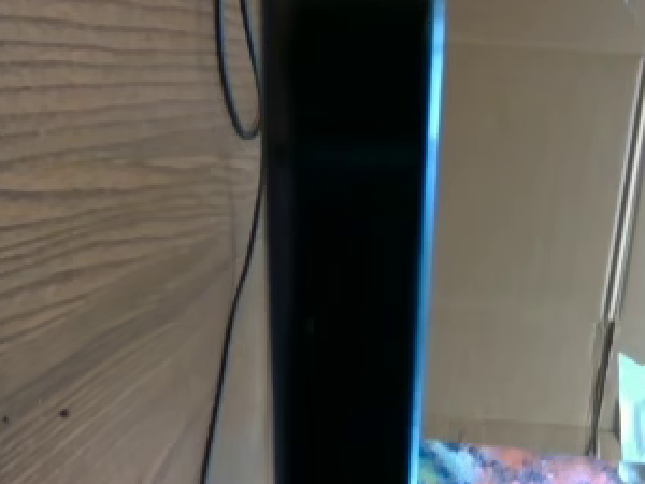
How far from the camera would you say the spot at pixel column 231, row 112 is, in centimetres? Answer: 47.9
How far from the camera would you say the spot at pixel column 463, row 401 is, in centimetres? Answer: 107.5
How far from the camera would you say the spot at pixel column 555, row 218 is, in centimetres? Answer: 101.4
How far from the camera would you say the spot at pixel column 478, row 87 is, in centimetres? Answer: 99.4
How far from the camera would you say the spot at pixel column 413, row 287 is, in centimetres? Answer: 5.2
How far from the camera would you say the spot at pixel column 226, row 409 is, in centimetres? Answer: 52.9
